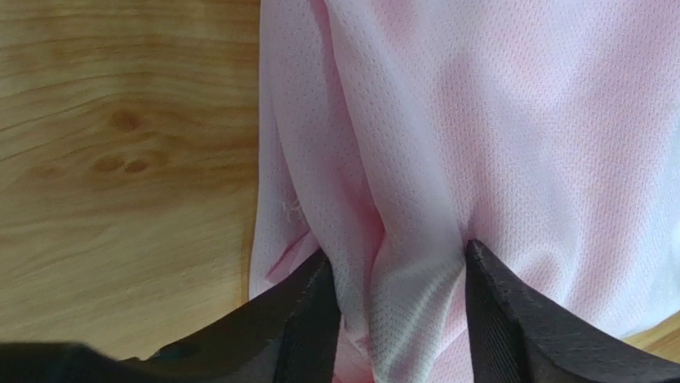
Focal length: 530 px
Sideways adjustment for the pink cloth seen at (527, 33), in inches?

It comes to 1.2 inches to the right.

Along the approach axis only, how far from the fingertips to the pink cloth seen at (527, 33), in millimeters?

Around 36 millimeters to go.

